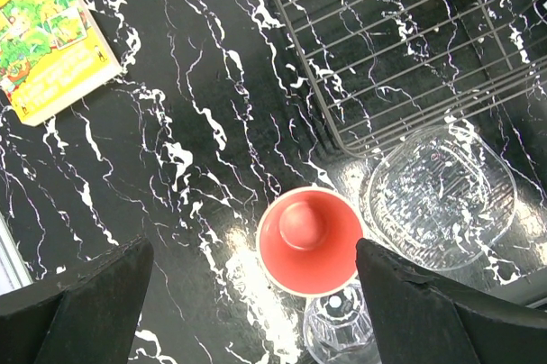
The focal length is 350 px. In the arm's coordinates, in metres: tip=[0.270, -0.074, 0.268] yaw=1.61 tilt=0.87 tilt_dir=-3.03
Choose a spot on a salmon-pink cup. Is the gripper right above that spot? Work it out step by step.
Salmon-pink cup: at (308, 239)
Spot straight below the gripper: (271, 220)
Gap right in the picture ≈ 0.038 m
Gap up in the picture ≈ -0.028 m
Picture right, in the arm's axes = (cos(yaw), sin(yaw)) = (cos(1.61), sin(1.61)) = (-0.039, 0.999)
Picture up, in the arm's axes = (-sin(yaw), cos(yaw)) = (-0.999, -0.039)
Move = gap right × picture right + gap up × picture up = 0.038 × (-0.039, 0.999) + (-0.028) × (-0.999, -0.039) = (0.026, 0.039) m
Target = tip + move = (0.270, -0.074) + (0.026, 0.039) = (0.296, -0.035) m
Distance to move = √(0.026² + 0.039²) = 0.047 m
Lined up (within 0.02 m)? 0.047 ≥ 0.02, so no
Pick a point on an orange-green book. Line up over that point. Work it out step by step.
Orange-green book: at (43, 40)
Spot straight below the gripper: (271, 220)
Gap right in the picture ≈ -0.269 m
Gap up in the picture ≈ 0.196 m
Picture right, in the arm's axes = (cos(yaw), sin(yaw)) = (cos(1.61), sin(1.61)) = (-0.039, 0.999)
Picture up, in the arm's axes = (-sin(yaw), cos(yaw)) = (-0.999, -0.039)
Move = gap right × picture right + gap up × picture up = -0.269 × (-0.039, 0.999) + 0.196 × (-0.999, -0.039) = (-0.185, -0.276) m
Target = tip + move = (0.270, -0.074) + (-0.185, -0.276) = (0.085, -0.350) m
Distance to move = √((-0.185)² + (-0.276)²) = 0.332 m
Already lined up (within 0.02 m)? 0.332 ≥ 0.02, so no
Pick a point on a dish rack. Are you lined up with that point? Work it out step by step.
Dish rack: at (394, 59)
Spot straight below the gripper: (271, 220)
Gap right in the picture ≈ 0.131 m
Gap up in the picture ≈ 0.177 m
Picture right, in the arm's axes = (cos(yaw), sin(yaw)) = (cos(1.61), sin(1.61)) = (-0.039, 0.999)
Picture up, in the arm's axes = (-sin(yaw), cos(yaw)) = (-0.999, -0.039)
Move = gap right × picture right + gap up × picture up = 0.131 × (-0.039, 0.999) + 0.177 × (-0.999, -0.039) = (-0.182, 0.124) m
Target = tip + move = (0.270, -0.074) + (-0.182, 0.124) = (0.088, 0.050) m
Distance to move = √((-0.182)² + 0.124²) = 0.220 m
Lined up (within 0.02 m)? 0.220 ≥ 0.02, so no
